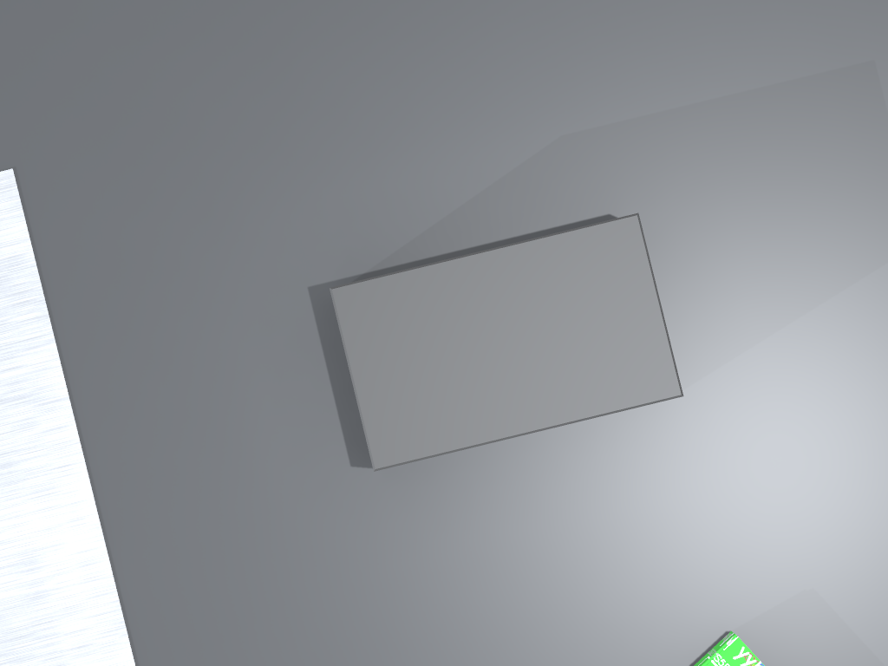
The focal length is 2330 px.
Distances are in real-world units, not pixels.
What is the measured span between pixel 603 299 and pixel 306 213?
0.417 ft

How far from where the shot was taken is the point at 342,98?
36.01 inches

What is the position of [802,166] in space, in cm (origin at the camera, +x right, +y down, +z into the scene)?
(14.1, -6.6, 91.4)

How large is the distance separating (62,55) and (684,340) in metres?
0.269

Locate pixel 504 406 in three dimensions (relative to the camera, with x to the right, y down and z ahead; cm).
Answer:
(2.2, 2.7, 86.6)

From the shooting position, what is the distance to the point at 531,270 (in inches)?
34.16

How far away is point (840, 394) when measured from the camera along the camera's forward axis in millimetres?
911

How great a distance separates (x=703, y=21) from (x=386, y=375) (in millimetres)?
192

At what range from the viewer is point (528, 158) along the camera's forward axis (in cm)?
91.4

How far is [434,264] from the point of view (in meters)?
0.868

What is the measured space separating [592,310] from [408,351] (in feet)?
0.231

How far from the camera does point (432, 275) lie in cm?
86.8

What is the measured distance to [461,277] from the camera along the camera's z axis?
34.16 inches

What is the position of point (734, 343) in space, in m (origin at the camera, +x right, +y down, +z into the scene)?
(0.114, 0.004, 0.911)

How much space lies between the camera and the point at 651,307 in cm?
86.7

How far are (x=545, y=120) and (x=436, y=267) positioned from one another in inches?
3.41

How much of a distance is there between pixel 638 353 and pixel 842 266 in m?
0.101

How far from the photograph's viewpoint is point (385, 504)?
909mm
